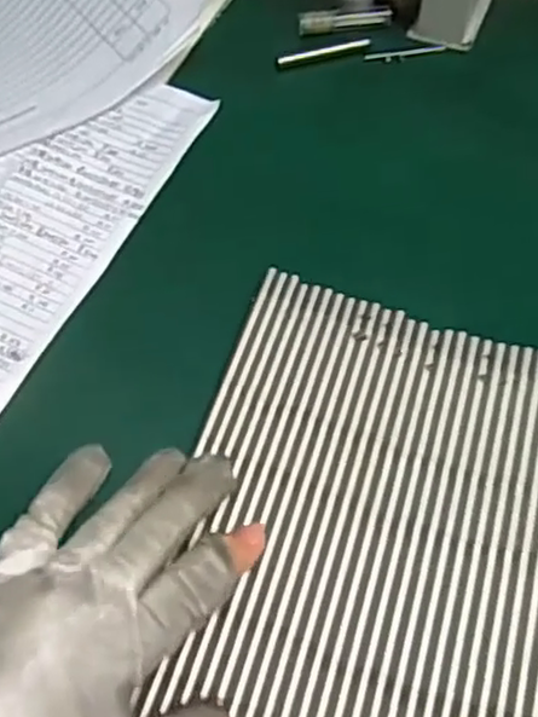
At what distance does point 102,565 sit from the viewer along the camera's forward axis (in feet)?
0.97

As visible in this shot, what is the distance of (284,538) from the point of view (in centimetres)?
32.8

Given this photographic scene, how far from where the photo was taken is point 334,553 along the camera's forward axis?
0.33 m

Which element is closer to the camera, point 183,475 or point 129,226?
point 183,475

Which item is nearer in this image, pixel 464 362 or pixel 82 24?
pixel 464 362

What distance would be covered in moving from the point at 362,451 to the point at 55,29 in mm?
323

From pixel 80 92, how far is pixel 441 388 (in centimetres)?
27.0

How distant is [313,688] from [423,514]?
0.265ft

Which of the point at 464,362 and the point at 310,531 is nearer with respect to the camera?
the point at 310,531

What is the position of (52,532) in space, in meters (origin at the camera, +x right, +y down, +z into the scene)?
(-0.086, 0.069, 0.318)

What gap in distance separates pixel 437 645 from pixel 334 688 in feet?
0.14

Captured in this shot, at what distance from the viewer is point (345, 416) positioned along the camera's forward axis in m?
0.36

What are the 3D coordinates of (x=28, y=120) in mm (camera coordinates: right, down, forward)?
(-141, -139, 450)

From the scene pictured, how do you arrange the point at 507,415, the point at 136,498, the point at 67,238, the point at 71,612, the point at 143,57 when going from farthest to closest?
the point at 143,57 → the point at 67,238 → the point at 507,415 → the point at 136,498 → the point at 71,612

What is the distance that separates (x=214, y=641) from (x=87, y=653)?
0.184ft

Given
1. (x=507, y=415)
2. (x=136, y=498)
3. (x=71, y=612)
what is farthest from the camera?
(x=507, y=415)

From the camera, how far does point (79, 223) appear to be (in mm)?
413

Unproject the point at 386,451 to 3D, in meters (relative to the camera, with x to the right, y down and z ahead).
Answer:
(0.049, 0.039, 0.349)

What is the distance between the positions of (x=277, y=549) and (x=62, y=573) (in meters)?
0.09

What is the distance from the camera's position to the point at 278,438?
1.155 ft

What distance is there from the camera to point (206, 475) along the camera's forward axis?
0.33 m

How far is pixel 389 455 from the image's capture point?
1.144 feet

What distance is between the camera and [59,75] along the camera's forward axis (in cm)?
46.2
